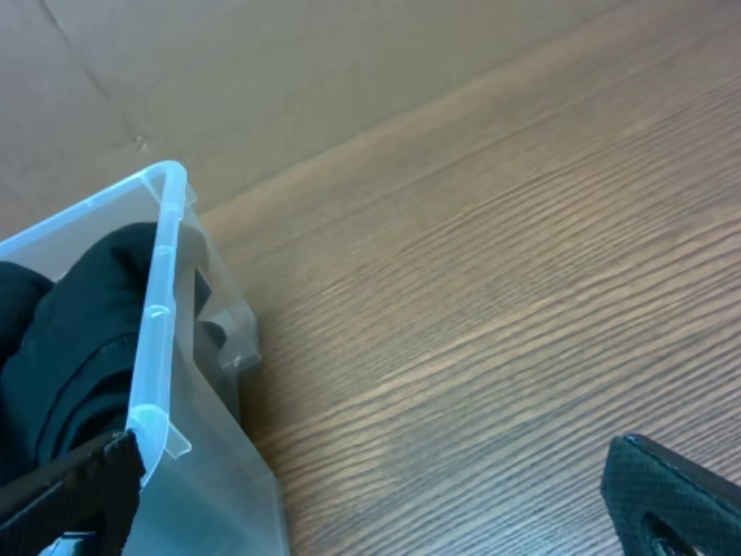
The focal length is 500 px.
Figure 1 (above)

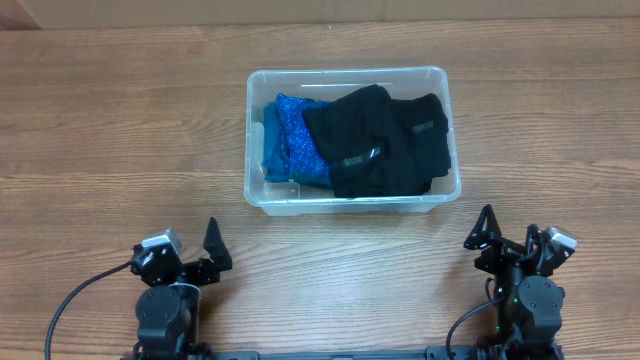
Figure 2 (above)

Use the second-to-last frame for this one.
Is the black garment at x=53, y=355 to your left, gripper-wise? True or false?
true
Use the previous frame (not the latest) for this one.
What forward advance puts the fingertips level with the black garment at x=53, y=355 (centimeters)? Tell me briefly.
10.7 cm from the fingertips.
